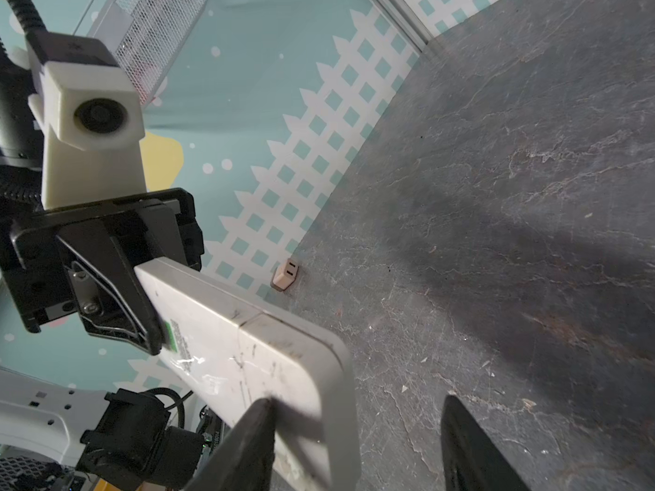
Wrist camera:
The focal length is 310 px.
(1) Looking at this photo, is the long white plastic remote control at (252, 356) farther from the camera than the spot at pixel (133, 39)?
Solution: Nope.
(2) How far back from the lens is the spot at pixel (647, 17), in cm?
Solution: 19.3 centimetres.
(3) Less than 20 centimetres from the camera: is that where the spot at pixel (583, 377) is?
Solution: Yep.
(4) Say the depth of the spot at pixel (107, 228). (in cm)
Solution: 18.7 centimetres.
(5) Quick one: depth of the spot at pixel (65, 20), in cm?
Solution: 54.5 centimetres.
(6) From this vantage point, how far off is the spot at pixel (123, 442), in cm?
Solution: 40.0 centimetres.
